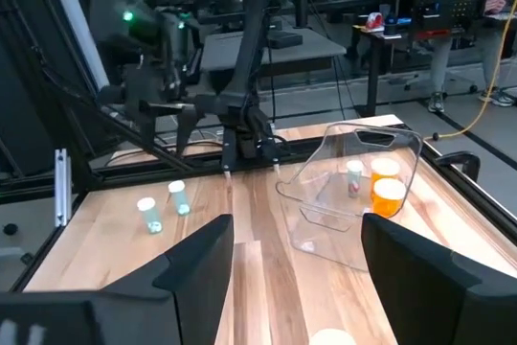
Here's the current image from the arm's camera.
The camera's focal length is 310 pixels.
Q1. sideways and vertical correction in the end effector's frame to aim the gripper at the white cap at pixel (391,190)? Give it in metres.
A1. 0.165 right, 0.132 down

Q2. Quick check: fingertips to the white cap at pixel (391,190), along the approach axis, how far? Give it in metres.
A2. 0.326

